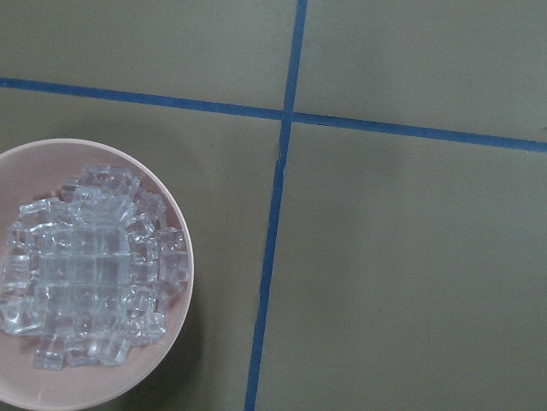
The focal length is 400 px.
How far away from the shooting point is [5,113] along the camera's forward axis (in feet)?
1.321

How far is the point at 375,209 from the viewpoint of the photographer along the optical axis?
0.393 metres

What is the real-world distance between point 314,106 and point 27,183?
0.272 meters

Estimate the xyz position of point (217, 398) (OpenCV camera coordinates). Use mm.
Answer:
(-55, 187, 381)

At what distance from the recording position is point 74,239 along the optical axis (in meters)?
0.336

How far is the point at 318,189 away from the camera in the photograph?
39.5 cm

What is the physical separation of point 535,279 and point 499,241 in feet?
0.167

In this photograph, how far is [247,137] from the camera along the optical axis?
1.308 feet

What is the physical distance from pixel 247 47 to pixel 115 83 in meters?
0.139

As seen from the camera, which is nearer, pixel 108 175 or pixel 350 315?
pixel 108 175

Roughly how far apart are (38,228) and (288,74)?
0.894 feet

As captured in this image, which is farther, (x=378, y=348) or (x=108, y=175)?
(x=378, y=348)

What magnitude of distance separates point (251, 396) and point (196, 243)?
15.7cm

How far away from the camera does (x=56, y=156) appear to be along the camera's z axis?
0.320 m

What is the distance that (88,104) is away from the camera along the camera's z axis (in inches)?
15.85

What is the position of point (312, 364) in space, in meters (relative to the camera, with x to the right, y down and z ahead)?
(0.037, 0.155, 0.383)

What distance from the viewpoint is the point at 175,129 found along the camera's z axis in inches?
15.75

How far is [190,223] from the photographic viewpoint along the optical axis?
1.289ft

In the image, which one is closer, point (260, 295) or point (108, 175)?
point (108, 175)

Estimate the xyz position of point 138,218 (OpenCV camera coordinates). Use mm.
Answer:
(-117, 12, 338)

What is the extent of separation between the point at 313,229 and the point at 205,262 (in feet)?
0.365
